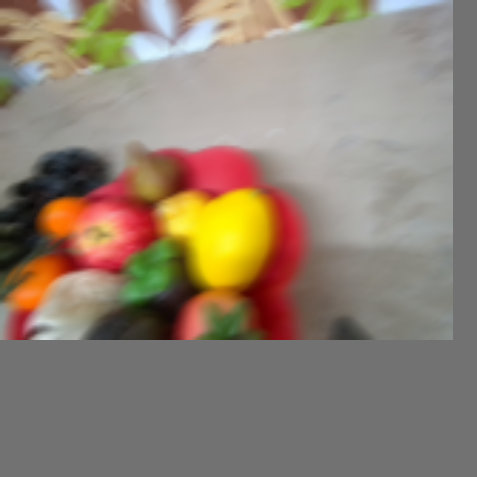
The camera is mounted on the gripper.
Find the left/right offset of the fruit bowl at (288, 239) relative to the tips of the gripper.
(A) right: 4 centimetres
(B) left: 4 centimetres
A

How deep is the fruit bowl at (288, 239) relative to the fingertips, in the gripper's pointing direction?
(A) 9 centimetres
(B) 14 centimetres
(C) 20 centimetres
A

